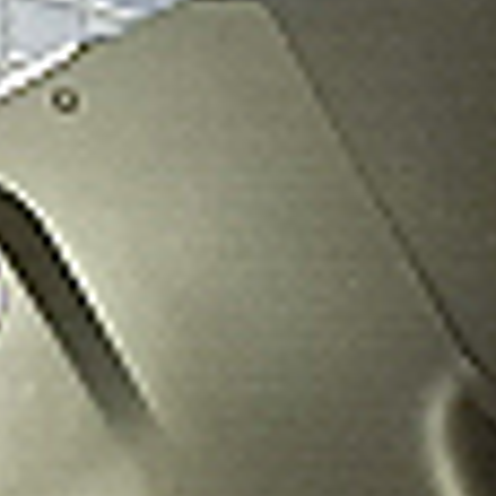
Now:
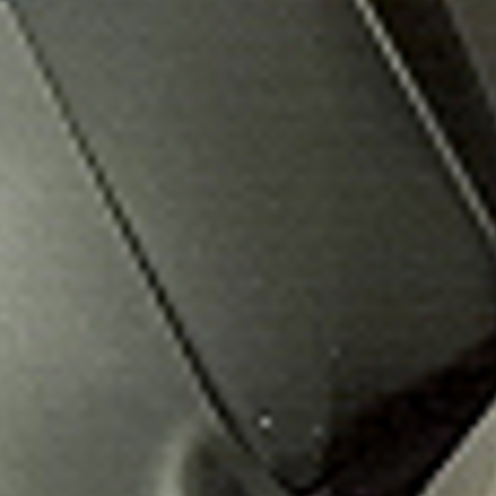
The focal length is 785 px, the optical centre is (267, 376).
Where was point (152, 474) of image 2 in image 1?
[417, 421]
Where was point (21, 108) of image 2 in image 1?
[283, 99]
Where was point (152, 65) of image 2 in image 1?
[385, 44]
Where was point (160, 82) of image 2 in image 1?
[394, 59]
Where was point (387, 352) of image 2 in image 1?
out of view
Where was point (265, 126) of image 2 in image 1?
out of view
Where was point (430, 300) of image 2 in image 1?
out of view
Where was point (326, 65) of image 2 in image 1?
out of view
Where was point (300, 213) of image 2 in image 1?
out of view
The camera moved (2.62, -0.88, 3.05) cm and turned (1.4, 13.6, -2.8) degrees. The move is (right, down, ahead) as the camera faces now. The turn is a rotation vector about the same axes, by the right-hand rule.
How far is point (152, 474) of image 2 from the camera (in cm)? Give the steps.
Same point in image 1: (417, 421)
Lens distortion: small
Without the rotation = (417, 421) rotated by (-1.4, -13.6, 2.8) degrees = (226, 442)
Disparity in x = 226 - 152 = 74 px
Pixels from centre = 226 - 267 = -41 px
Depth = (focal length * move right - pixels from centre * move ahead) / disparity = (785 * 2.62 - (-41) * 3.05) / 74 = (2056.7 - (-125.05)) / 74 = 2181.75 / 74 = 29.5 cm
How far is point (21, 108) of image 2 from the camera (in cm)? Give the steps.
Same point in image 1: (283, 99)
Lens distortion: small
Without the rotation = (283, 99) rotated by (-1.4, -13.6, 2.8) degrees = (108, 111)
Disparity in x = 108 - 21 = 87 px
Pixels from centre = 108 - 267 = -159 px
Depth = (focal length * move right - pixels from centre * move ahead) / disparity = (785 * 2.62 - (-159) * 3.05) / 87 = (2056.7 - (-484.95)) / 87 = 2541.65 / 87 = 29.2 cm
